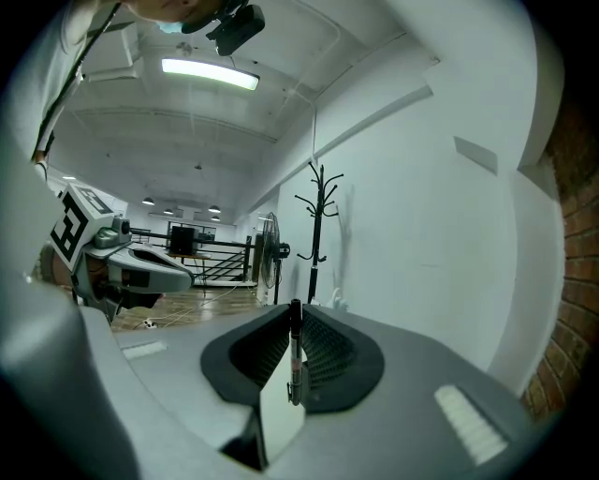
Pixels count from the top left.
1. Farther one, the spot at pixel (389, 177) or the spot at pixel (239, 307)? Tell me briefly.
The spot at pixel (239, 307) sits farther back.
2. the depth at the spot at pixel (309, 180), in m? Tell me briefly.
Roughly 1.56 meters from the viewpoint.
3. the spot at pixel (281, 121) vs the spot at pixel (408, 155), which is further away
Tell me briefly.
The spot at pixel (281, 121) is more distant.
